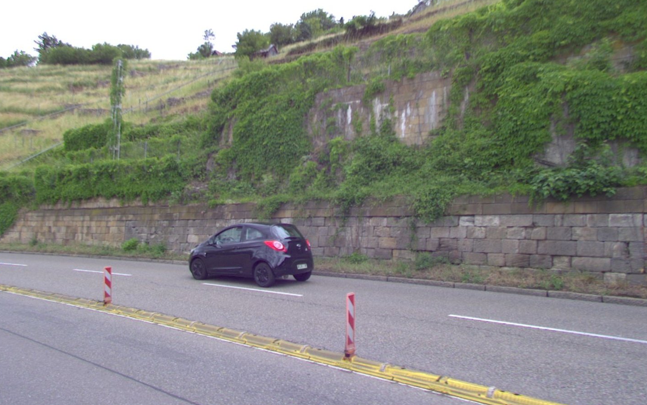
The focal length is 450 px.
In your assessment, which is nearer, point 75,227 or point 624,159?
point 624,159

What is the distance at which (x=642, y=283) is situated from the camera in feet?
29.4

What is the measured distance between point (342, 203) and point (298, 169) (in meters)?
2.89

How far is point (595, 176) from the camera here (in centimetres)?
957

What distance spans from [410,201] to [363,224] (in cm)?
164

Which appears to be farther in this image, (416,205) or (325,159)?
(325,159)

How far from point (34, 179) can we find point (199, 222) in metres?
14.3

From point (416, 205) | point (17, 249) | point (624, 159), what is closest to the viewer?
point (624, 159)

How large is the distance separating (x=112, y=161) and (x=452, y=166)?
15.5 m

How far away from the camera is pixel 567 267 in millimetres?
9770

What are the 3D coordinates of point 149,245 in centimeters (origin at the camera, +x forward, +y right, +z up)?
(1792, -706, -170)

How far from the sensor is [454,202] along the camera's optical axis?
37.0 ft

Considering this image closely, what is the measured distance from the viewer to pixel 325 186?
14631 mm

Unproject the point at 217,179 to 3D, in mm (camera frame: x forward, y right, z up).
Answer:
(18178, -4289, 888)

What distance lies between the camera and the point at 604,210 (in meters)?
9.55

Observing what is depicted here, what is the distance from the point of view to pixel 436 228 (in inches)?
456

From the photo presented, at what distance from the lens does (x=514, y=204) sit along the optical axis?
10.6m

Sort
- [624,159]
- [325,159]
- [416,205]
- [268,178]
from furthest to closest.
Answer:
1. [268,178]
2. [325,159]
3. [416,205]
4. [624,159]

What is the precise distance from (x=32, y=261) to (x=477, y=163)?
18245 mm

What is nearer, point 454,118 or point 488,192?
point 488,192

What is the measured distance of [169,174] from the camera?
1839 centimetres

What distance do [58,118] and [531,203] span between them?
6089 cm

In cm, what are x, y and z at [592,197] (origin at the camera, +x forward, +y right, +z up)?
(970, 549, 9)
